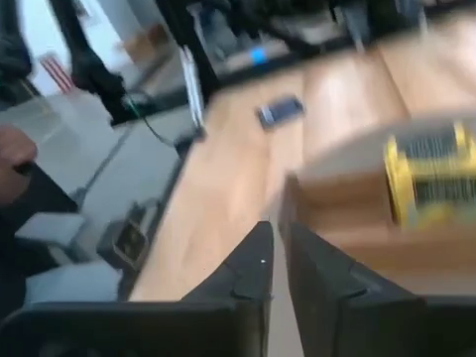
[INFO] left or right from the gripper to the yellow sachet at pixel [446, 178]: right
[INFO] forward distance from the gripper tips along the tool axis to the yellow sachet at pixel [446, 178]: 10.4 centimetres
